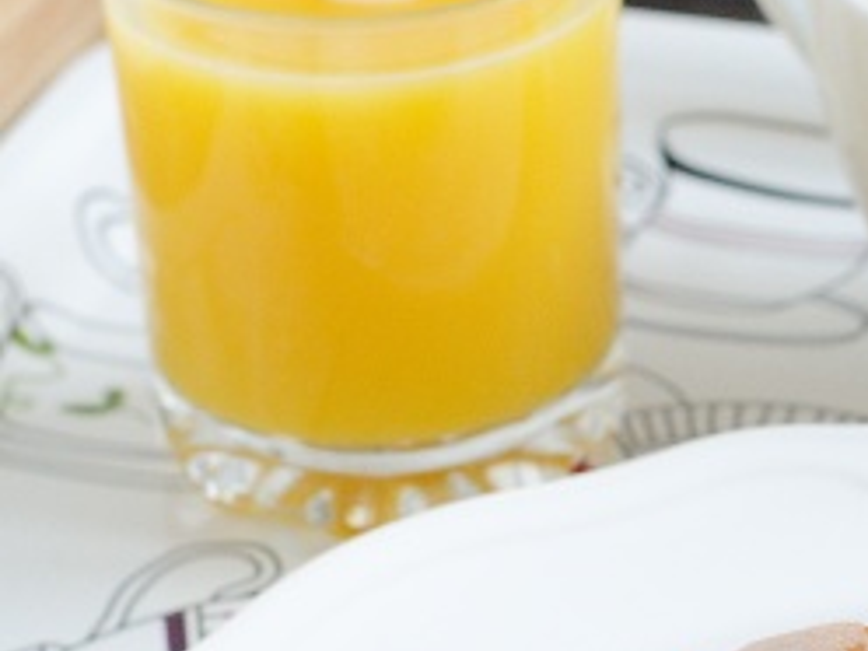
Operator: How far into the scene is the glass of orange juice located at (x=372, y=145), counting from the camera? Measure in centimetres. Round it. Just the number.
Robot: 67
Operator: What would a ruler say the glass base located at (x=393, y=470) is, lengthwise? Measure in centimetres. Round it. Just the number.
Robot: 6
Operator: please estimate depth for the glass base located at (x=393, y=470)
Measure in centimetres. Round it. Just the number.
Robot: 69
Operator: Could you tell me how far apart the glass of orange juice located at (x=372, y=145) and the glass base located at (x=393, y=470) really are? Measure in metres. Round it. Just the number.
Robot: 0.05
